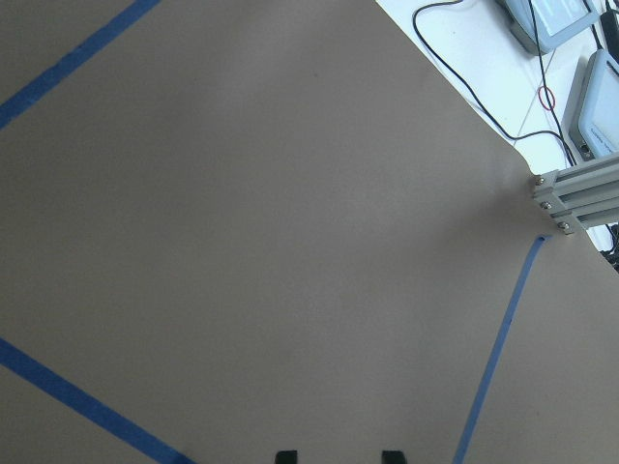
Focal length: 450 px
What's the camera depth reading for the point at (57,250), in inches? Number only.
10.0
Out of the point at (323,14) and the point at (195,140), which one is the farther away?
point at (323,14)
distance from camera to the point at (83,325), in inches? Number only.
9.9
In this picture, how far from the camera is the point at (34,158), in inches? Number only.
10.1
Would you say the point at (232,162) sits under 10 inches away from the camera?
no
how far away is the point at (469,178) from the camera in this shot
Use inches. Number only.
17.0
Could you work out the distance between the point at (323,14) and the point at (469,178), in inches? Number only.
7.9
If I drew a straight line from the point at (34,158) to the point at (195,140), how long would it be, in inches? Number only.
3.8
